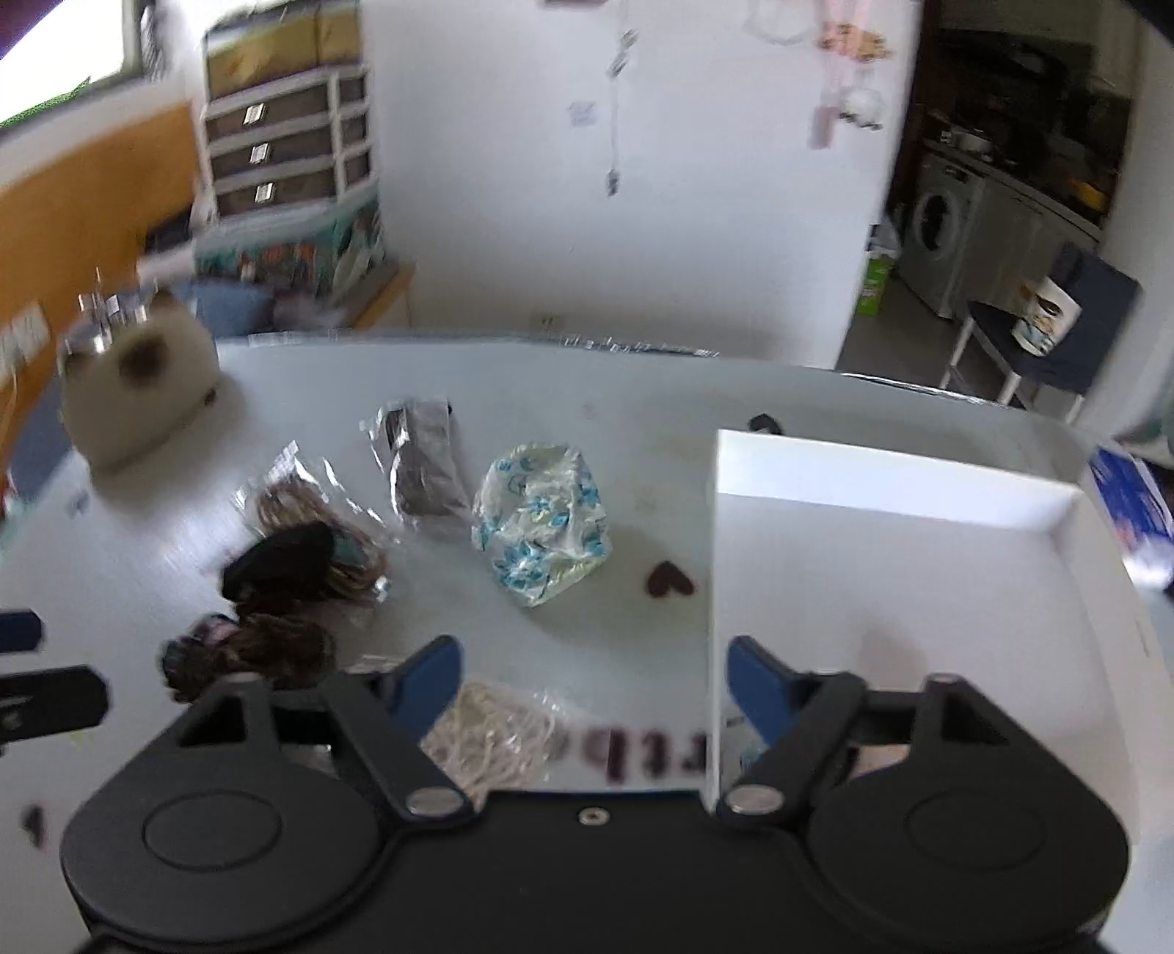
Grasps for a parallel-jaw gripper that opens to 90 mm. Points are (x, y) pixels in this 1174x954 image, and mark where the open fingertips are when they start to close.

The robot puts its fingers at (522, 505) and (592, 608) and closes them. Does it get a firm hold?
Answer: No

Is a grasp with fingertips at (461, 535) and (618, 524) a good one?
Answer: Yes

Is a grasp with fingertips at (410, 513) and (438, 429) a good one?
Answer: No

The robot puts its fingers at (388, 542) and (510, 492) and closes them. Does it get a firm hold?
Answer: No

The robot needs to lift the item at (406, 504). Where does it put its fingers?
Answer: [[368, 489], [481, 447]]

